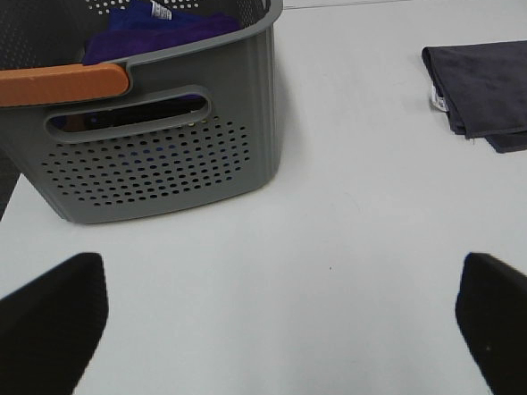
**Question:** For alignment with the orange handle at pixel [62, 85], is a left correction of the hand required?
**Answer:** Yep

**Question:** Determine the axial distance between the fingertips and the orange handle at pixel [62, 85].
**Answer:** 16.9 cm

